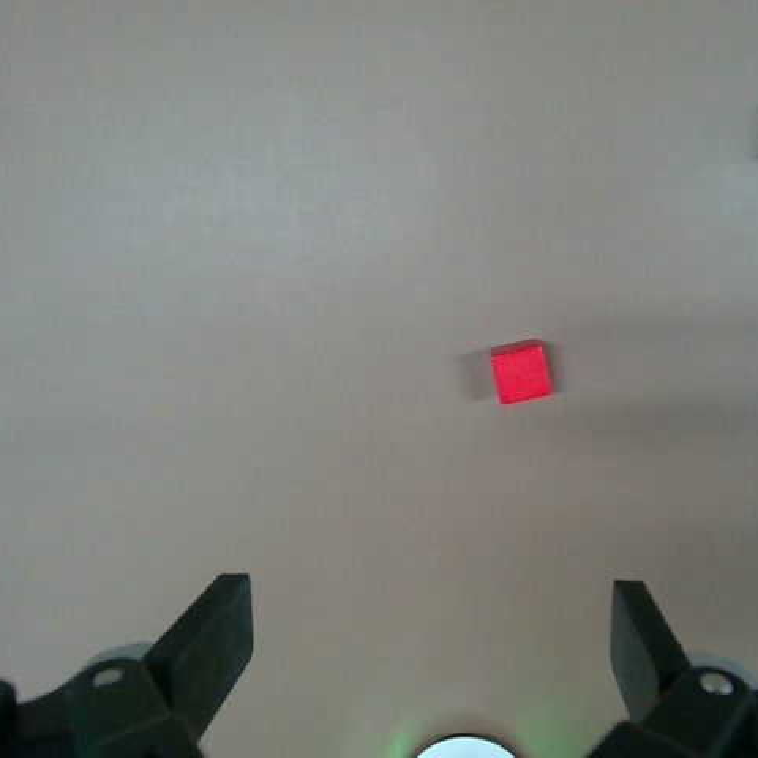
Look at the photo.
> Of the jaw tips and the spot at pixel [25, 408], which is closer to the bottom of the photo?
the jaw tips
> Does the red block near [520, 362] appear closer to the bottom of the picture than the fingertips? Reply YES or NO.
NO
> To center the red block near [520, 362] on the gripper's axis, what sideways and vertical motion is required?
right 5.6 centimetres, up 4.8 centimetres
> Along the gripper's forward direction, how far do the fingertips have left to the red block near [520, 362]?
42.2 centimetres
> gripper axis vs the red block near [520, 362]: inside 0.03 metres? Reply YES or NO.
NO
